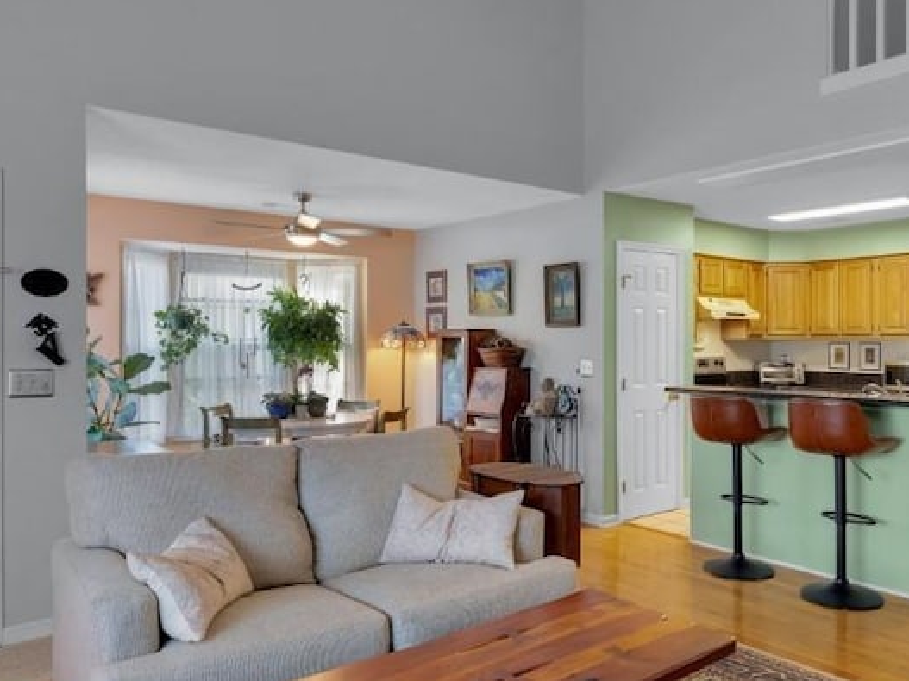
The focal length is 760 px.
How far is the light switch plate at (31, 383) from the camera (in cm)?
350.2
